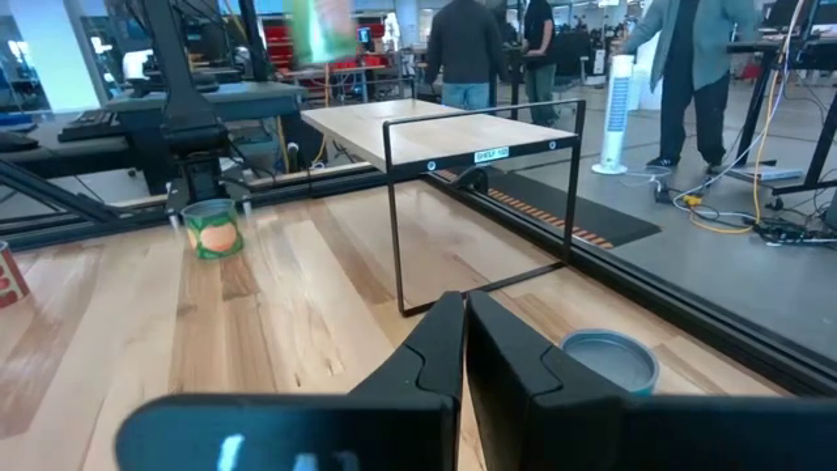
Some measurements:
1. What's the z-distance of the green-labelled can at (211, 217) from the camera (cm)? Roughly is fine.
52 cm, roughly.
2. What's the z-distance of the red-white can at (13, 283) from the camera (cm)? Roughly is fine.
46 cm, roughly.
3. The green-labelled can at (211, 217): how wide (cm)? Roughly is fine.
6 cm or so.
